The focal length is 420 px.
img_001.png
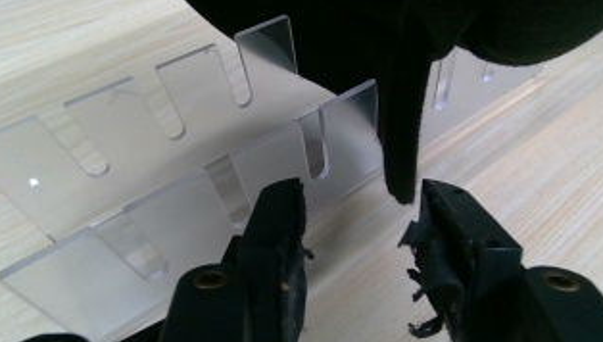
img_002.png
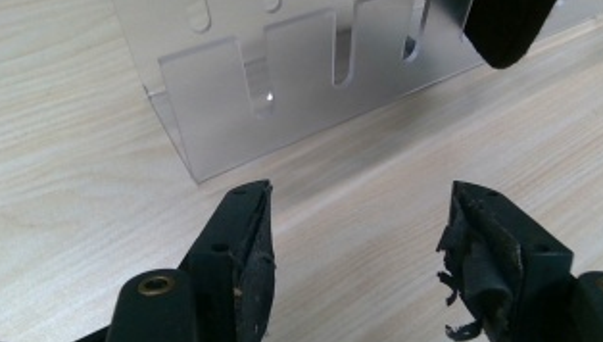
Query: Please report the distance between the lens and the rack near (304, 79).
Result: It's about 17.1 cm away.
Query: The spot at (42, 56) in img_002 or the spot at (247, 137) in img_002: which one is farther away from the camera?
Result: It's the spot at (42, 56) in img_002.
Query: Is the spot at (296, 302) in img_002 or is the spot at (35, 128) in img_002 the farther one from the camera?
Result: The spot at (35, 128) in img_002 is further.
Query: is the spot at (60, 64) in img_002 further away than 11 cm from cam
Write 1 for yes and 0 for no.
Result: 1
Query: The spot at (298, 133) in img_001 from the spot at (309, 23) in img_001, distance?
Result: Roughly 6.6 cm in a straight line.
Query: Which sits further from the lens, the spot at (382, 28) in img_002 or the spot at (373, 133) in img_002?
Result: The spot at (373, 133) in img_002 is the more distant one.
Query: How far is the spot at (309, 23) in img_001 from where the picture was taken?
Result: It's roughly 19.5 cm from the lens.
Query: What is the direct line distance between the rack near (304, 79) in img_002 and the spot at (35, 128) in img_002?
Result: Best guess: 13.5 cm.
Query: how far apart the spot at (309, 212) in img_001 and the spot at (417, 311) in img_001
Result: I get 6.7 cm.
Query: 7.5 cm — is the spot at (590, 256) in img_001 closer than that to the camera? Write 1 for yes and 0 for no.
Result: 0
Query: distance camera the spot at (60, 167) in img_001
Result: Roughly 17.8 cm.
